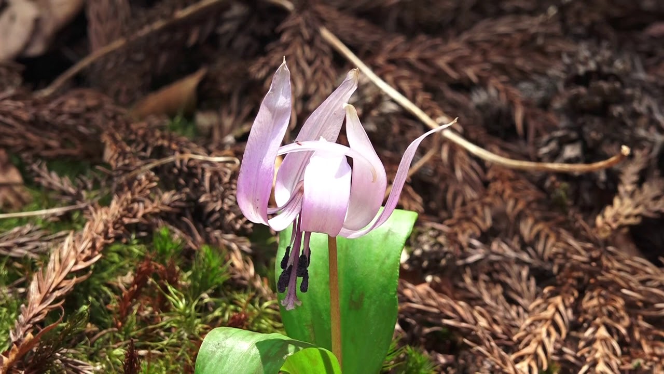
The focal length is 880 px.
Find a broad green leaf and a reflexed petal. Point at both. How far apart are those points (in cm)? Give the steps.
Broad green leaf: pixel (355, 293), depth ≈ 23.8 cm
Reflexed petal: pixel (263, 148), depth ≈ 20.6 cm
Difference in the image plane ≈ 4.4 cm
Depth difference = 23.8 − 20.6 = 3.2 cm
Distance = √(difference in the image plane² + depth difference²) = √(4.4² + 3.2²) = 5.4 cm
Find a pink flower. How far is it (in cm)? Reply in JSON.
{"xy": [315, 174], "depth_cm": 19.9}
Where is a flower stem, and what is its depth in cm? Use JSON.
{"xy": [334, 300], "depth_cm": 22.3}
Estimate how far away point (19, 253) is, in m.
0.267
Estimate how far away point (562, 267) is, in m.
0.289
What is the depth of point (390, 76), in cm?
34.9
